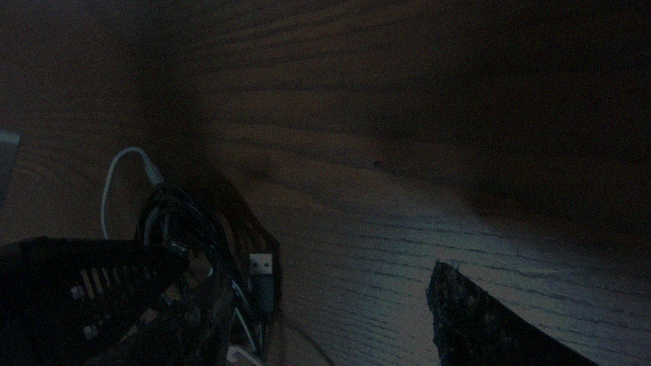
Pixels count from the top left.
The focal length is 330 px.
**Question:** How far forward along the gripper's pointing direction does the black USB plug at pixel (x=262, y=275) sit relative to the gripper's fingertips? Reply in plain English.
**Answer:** The black USB plug at pixel (x=262, y=275) is 6.7 cm ahead.

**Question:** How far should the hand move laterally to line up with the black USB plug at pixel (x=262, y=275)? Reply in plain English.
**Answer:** My estimate is 3.2 cm to the left.

